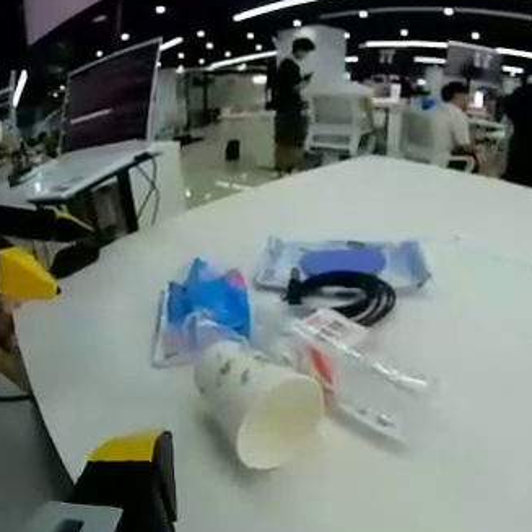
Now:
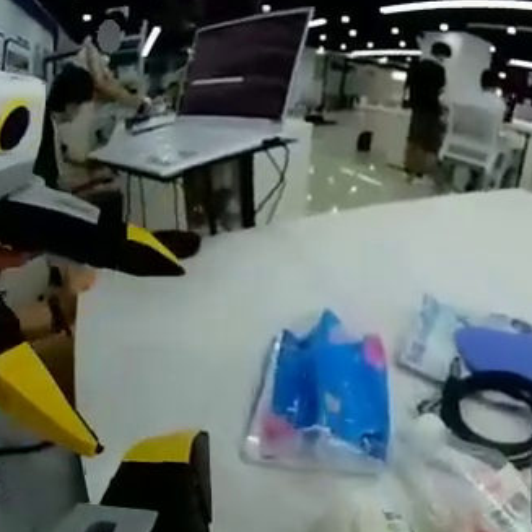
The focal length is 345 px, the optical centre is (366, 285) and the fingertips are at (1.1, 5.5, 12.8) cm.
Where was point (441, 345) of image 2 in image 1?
[287, 267]
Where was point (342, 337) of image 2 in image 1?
[209, 275]
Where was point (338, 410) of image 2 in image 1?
[211, 315]
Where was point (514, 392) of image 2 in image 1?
[350, 284]
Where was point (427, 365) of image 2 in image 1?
[277, 281]
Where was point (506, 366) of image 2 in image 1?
[339, 268]
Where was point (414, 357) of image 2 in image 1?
[266, 277]
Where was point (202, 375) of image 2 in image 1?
[115, 327]
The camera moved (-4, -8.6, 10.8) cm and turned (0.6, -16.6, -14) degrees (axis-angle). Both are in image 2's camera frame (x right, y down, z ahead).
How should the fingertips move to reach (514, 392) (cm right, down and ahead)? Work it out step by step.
In image 1: (350, 284)
Lens distortion: too large to triangulate
Depth by eye ~ 27.7 cm
Right of the camera ~ 13.2 cm
Down from the camera ~ 9.6 cm
From the fingertips = (right, down, depth) - fingertips = (13.2, 9.6, 27.7) - (1.1, 5.5, 12.8) = (12.1, 4.1, 14.9) cm
Is that point where the fingertips would close? no
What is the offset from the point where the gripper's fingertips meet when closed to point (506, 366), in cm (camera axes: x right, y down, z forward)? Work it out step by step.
In image 1: (339, 268)
Lens distortion: too large to triangulate
Depth by eye ~ 30.6 cm
Right of the camera ~ 13.5 cm
Down from the camera ~ 7.8 cm
From the fingertips = (right, down, depth) - fingertips = (13.5, 7.8, 30.6) - (1.1, 5.5, 12.8) = (12.4, 2.3, 17.8) cm
Is that point where the fingertips would close? no
